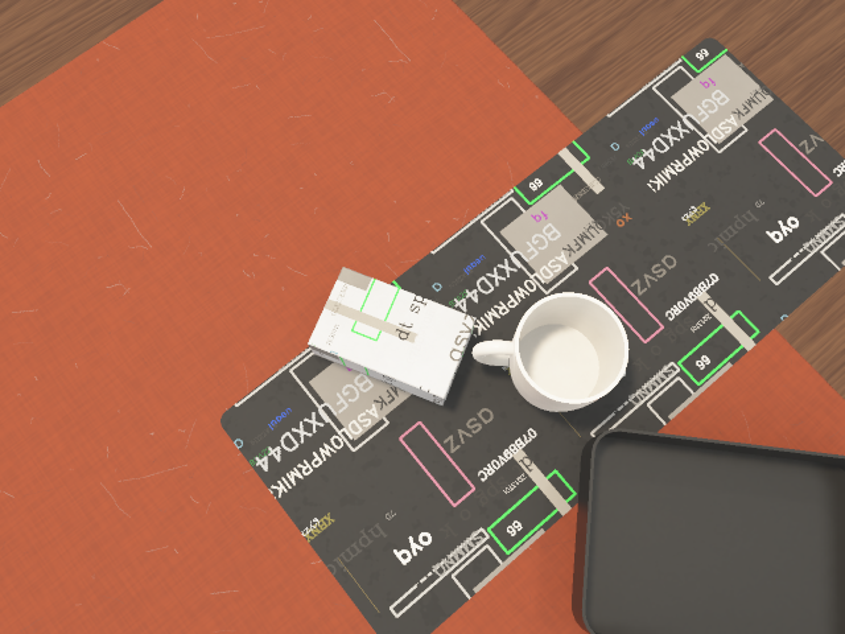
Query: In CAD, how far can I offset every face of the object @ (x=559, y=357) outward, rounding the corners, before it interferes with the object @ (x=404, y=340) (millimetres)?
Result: 6 mm
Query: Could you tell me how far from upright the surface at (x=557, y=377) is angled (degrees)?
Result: 90°
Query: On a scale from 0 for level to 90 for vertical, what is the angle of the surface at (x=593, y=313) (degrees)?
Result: 89°
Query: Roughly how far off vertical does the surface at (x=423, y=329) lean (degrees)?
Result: 90°
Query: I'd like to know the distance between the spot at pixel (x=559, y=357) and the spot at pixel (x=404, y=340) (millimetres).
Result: 122 mm
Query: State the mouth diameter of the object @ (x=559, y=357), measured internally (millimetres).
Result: 72 mm
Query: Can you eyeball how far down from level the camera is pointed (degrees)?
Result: 75°
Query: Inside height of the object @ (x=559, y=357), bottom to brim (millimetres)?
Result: 62 mm
